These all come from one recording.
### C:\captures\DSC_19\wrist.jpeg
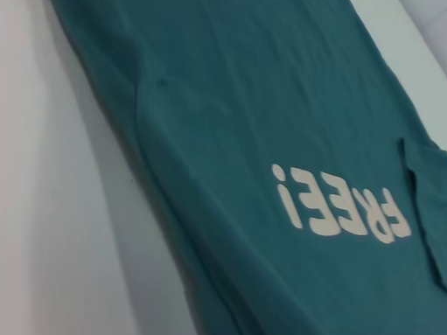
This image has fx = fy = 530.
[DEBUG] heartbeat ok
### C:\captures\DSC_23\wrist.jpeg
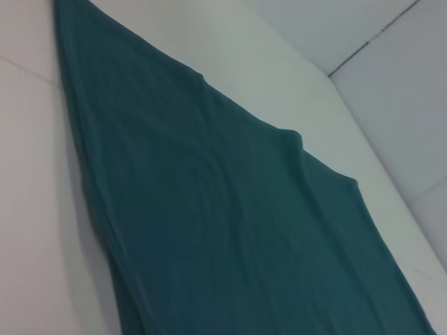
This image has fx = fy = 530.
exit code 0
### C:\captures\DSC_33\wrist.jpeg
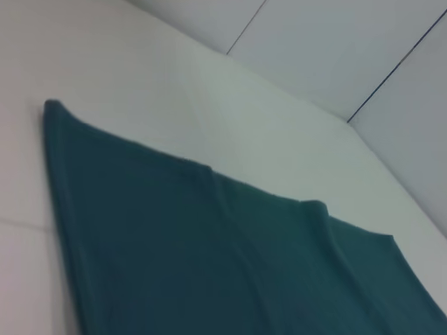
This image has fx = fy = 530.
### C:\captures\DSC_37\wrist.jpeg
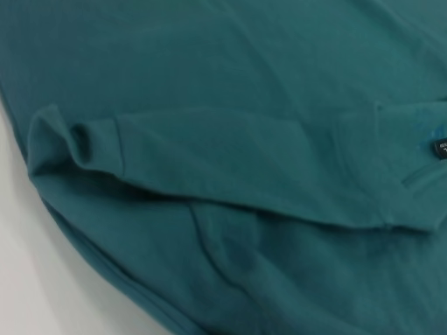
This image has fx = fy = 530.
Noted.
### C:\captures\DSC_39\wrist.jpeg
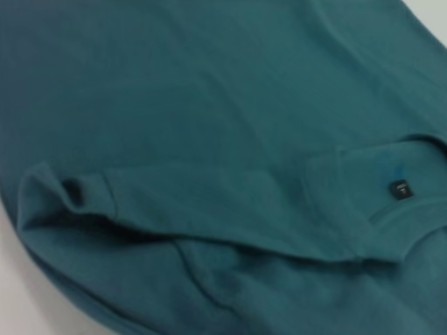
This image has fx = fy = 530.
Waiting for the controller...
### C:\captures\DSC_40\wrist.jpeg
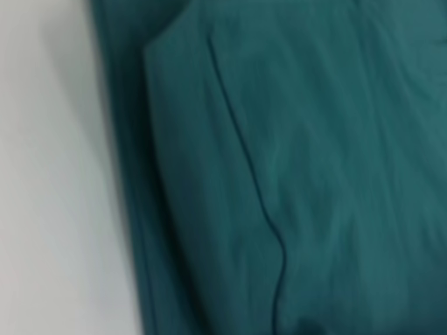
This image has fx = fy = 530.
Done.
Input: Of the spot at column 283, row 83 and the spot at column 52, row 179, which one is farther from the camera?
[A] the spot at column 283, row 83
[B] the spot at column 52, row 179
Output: [A] the spot at column 283, row 83
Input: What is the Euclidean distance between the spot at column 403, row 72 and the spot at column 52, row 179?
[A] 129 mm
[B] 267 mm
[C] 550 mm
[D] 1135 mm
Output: [B] 267 mm
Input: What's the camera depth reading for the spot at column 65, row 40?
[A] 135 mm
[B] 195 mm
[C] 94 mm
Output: [B] 195 mm
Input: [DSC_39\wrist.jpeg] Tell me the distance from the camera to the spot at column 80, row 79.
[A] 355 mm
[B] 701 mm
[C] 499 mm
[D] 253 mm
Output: [A] 355 mm
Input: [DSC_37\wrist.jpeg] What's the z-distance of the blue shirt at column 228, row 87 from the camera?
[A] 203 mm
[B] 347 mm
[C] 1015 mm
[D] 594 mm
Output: [B] 347 mm
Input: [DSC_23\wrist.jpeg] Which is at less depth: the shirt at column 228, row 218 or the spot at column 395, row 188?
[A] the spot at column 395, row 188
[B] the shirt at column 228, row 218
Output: [B] the shirt at column 228, row 218
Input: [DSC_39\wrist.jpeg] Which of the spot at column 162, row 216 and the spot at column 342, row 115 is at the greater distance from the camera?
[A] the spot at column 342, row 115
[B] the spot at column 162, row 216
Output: [A] the spot at column 342, row 115
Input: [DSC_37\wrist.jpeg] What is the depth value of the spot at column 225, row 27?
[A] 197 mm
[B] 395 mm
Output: [B] 395 mm
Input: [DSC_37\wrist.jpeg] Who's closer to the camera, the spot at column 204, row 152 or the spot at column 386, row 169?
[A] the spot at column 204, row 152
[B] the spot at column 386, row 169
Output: [A] the spot at column 204, row 152
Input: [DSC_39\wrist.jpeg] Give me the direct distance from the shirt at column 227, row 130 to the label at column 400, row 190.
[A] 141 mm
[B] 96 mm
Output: [A] 141 mm
